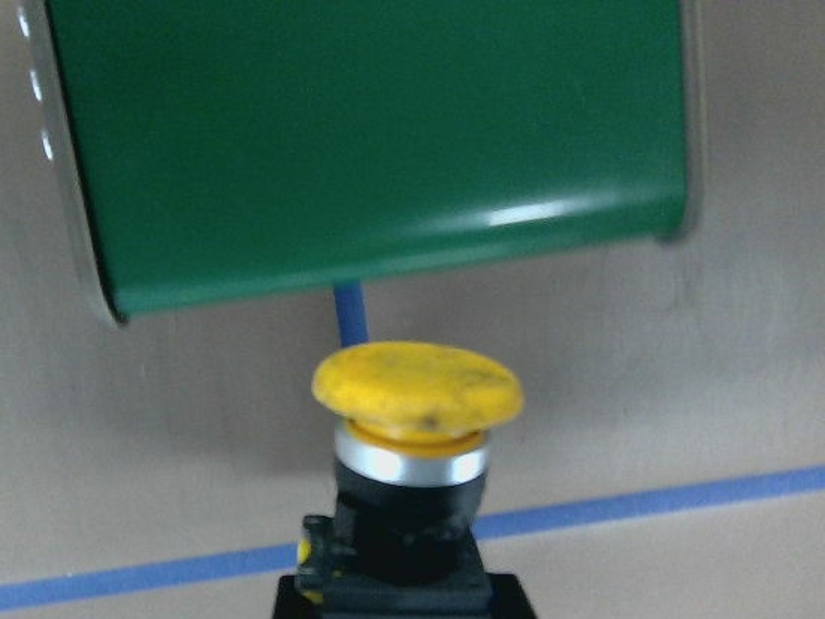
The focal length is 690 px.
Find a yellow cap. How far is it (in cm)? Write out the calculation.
Position in the image: (408, 395)
Edges: (315, 378), (518, 412)
Size in pixels = sqrt((518 - 315)**2 + (412 - 378)**2) = 206 px
Actual size ~ 4.6 cm
Distance from the camera = focal length * actual size / size in pixels = 690 * 4.6 / 206 = 15.4 cm
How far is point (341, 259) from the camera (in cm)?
17.7
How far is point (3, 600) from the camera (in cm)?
25.6
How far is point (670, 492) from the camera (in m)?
0.266
